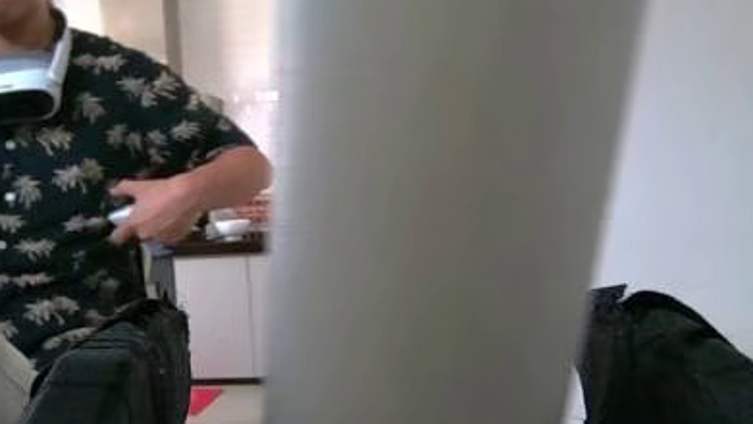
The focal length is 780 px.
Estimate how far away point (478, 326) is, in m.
0.073
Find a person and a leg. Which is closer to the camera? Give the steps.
Person: pixel (24, 153), depth ~ 99.8 cm
Leg: pixel (461, 251), depth ~ 7.1 cm
Depths: 7.1 < 99.8
Answer: leg
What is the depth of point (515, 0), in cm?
6.3
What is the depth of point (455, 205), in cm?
6.9
